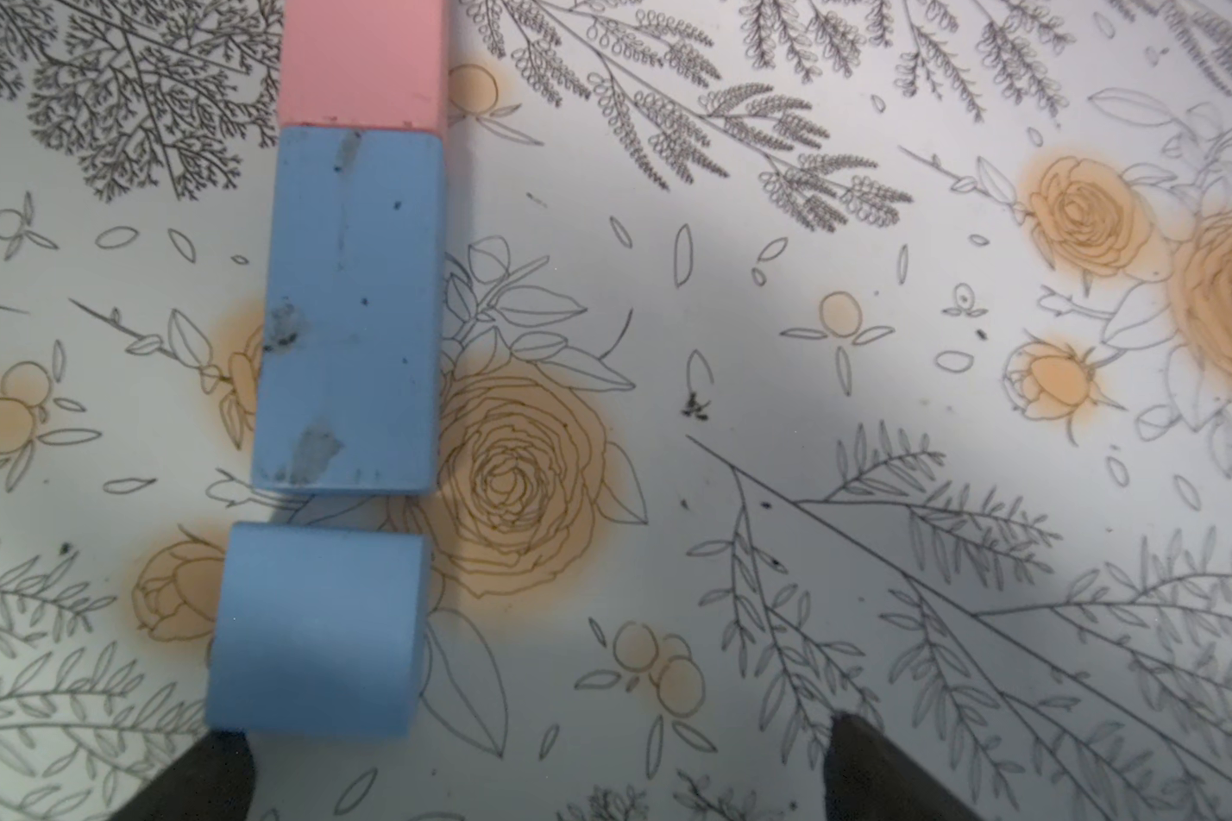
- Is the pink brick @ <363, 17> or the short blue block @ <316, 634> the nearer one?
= short blue block
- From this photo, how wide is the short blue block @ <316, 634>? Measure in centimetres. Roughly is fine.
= 3
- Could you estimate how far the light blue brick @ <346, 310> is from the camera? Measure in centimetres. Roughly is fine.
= 10
